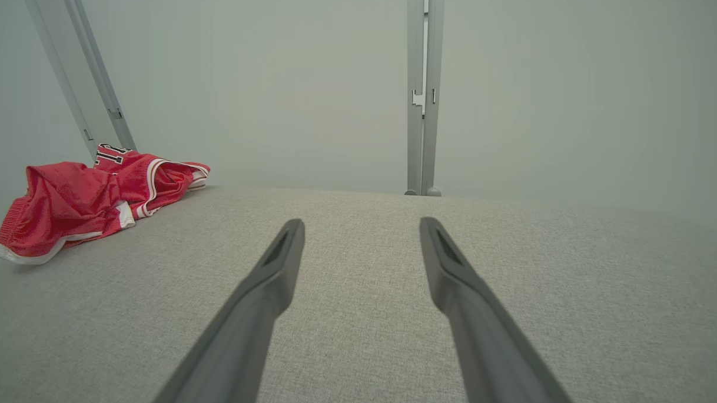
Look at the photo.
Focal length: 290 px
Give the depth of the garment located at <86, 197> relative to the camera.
About 16.1 inches.

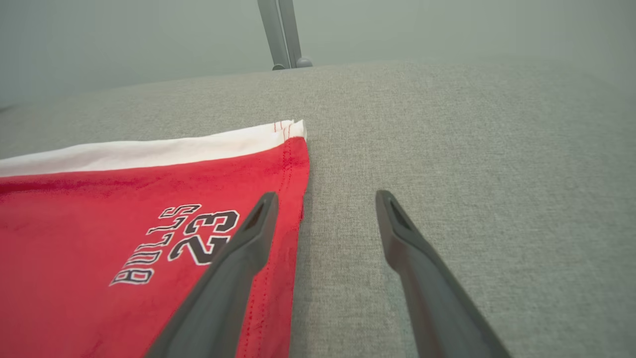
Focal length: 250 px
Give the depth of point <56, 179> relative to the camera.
About 6.8 inches.

